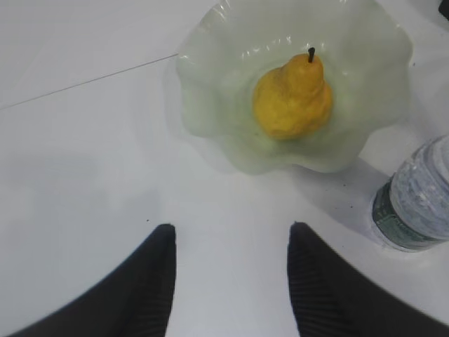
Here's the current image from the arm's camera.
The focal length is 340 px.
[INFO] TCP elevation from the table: 20.8 cm
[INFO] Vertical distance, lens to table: 33.1 cm
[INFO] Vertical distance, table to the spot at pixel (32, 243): 0.0 cm
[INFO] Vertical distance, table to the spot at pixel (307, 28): 2.0 cm
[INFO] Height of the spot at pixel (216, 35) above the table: 4.3 cm
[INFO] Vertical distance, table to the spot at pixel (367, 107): 2.7 cm
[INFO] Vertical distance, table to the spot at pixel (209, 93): 2.6 cm
